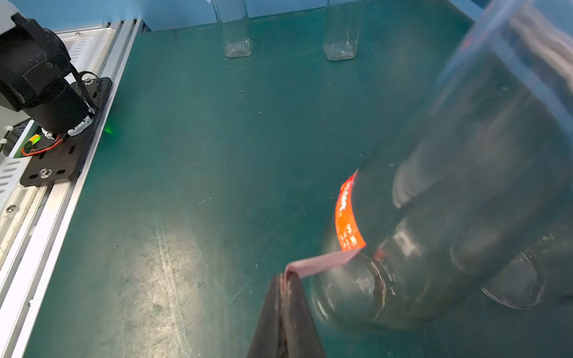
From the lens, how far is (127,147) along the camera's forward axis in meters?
0.363

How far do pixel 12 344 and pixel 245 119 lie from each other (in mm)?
337

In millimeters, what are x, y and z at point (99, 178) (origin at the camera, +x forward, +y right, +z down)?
(338, -261, -2)

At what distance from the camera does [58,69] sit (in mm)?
303

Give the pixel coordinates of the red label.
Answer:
[346,215]

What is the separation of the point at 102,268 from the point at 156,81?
30.8 centimetres

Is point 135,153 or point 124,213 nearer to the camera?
point 124,213

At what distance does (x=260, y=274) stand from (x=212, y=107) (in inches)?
10.25

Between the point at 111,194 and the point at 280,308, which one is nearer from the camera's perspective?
the point at 280,308

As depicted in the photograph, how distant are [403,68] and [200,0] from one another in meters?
0.476

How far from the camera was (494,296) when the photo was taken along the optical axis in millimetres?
258

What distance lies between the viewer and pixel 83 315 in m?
0.258

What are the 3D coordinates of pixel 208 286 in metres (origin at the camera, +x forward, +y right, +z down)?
(0.268, -0.081, 0.102)

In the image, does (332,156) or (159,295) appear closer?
(159,295)

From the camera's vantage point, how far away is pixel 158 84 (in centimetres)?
43.4

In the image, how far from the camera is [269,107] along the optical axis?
0.397 m

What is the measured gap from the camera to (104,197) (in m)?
0.323

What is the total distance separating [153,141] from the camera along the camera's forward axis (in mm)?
367
